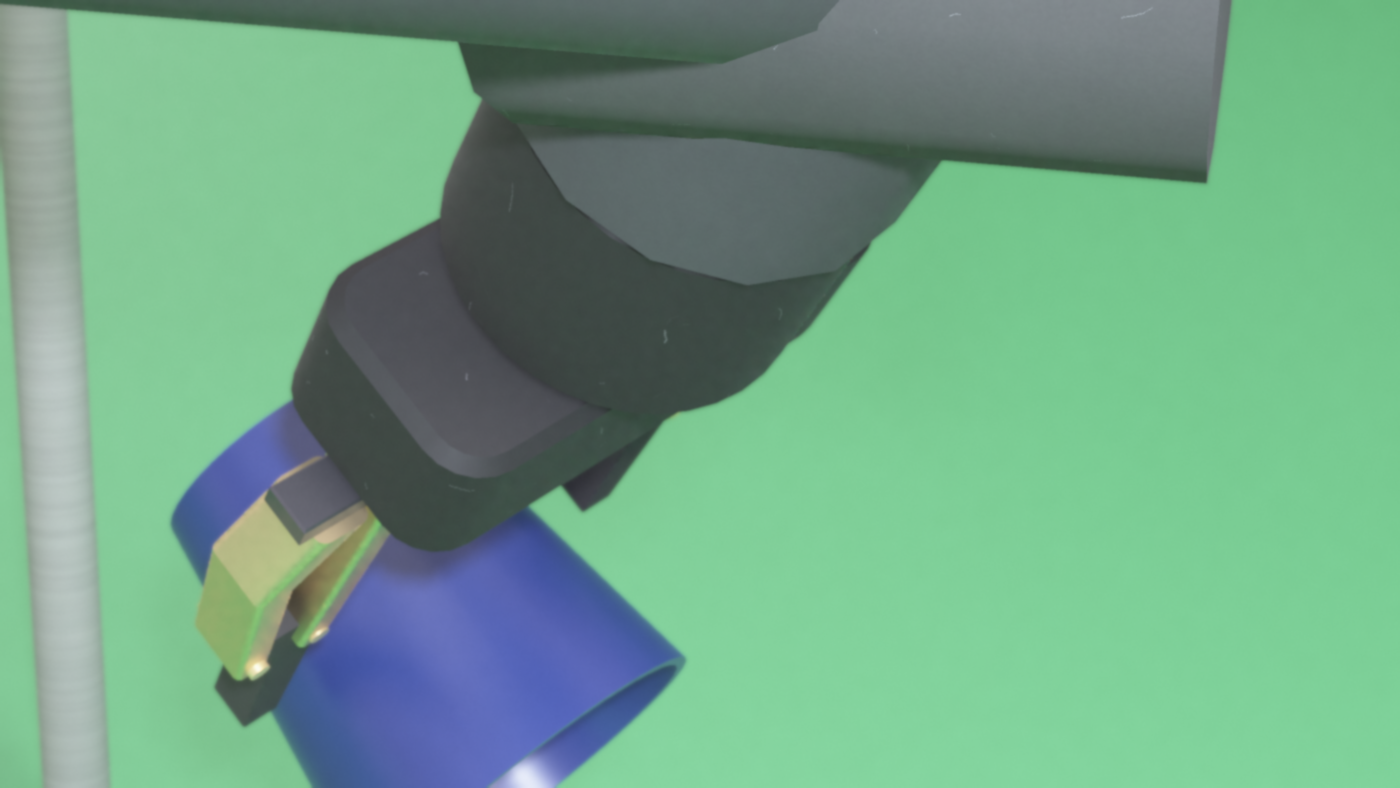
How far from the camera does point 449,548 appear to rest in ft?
1.52

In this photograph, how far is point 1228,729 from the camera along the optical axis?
4.075 feet

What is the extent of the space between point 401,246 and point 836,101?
0.13 m

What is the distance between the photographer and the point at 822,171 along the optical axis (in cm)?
38.1

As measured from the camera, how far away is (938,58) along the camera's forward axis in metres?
0.34

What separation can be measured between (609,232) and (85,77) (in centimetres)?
214.2

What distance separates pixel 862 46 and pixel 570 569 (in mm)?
266

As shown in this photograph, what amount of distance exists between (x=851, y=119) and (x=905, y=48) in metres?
0.02

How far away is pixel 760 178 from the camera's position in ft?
1.26

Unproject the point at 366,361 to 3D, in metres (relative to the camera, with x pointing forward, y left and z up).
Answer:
(0.440, 0.058, 0.006)

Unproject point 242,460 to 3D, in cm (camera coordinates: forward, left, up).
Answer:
(57.9, 10.4, -1.5)

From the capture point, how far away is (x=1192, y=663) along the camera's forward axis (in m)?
1.31

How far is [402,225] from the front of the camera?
201.2 centimetres

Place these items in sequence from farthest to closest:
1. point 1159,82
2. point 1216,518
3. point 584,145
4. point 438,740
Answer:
point 1216,518 → point 438,740 → point 584,145 → point 1159,82

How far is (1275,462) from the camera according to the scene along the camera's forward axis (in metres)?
1.58

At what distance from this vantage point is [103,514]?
145.1 cm

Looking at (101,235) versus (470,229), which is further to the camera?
(101,235)

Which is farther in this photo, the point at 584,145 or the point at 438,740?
the point at 438,740

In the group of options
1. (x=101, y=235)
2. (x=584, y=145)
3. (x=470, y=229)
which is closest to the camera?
(x=584, y=145)

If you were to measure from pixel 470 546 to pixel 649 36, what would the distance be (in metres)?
0.26

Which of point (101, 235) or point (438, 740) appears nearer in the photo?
point (438, 740)

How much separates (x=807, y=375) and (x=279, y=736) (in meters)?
0.60

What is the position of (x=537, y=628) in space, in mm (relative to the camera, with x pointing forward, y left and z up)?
(565, 36, -52)
